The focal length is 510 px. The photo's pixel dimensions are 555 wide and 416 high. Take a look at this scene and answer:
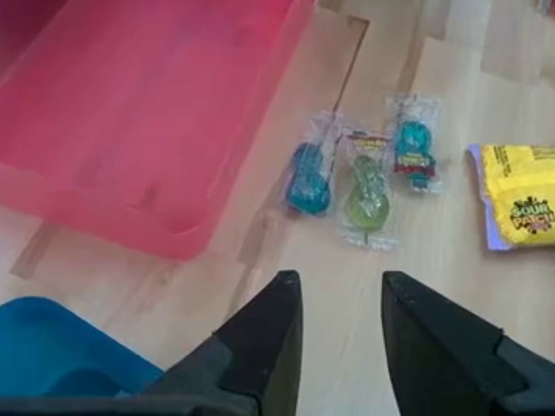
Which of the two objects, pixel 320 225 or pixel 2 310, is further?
pixel 320 225

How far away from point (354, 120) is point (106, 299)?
186 millimetres

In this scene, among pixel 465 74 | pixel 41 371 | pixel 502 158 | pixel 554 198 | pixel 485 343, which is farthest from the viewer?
pixel 465 74

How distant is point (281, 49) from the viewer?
31.5 cm

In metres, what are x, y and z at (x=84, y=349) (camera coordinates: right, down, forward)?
(-0.082, 0.061, 0.220)

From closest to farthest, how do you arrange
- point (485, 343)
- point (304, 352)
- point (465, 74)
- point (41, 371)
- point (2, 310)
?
point (485, 343) → point (2, 310) → point (41, 371) → point (304, 352) → point (465, 74)

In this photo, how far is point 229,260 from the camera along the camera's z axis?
27.8 cm

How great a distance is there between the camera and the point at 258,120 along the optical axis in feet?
1.035

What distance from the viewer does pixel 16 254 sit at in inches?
10.82

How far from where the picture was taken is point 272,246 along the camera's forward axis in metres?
0.283

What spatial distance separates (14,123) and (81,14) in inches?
4.03

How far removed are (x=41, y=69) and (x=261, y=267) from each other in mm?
203

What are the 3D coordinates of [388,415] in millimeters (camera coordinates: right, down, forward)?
(54, 100, 242)

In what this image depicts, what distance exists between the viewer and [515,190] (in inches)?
11.51

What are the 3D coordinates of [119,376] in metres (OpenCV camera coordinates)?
(-0.071, 0.075, 0.229)

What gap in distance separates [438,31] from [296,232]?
205 mm

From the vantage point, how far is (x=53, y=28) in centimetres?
35.7

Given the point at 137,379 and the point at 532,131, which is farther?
the point at 532,131

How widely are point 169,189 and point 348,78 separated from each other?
146 millimetres

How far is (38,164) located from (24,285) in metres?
0.077

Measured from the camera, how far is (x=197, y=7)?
377mm

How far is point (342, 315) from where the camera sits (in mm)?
265

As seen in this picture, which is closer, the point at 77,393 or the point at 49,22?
the point at 77,393
